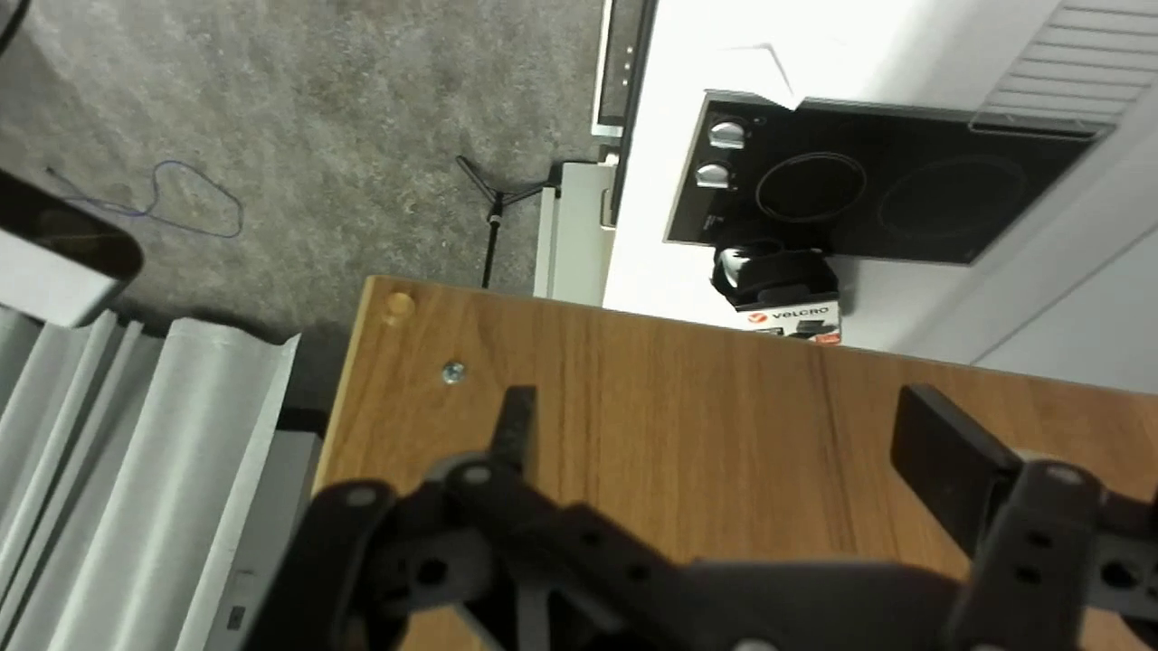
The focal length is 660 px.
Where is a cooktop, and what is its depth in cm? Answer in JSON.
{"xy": [850, 179], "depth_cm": 88.1}
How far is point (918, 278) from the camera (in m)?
1.05
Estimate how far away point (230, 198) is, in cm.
216.7
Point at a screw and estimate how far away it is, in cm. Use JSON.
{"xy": [452, 372], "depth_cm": 23.6}
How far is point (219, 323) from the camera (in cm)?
275.4
